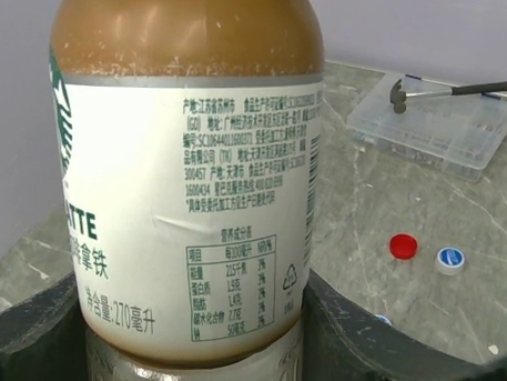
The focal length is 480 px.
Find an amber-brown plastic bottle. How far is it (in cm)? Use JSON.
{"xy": [188, 58], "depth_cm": 7.0}
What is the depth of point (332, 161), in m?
0.721
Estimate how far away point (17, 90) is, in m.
0.661
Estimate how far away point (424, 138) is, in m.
0.680
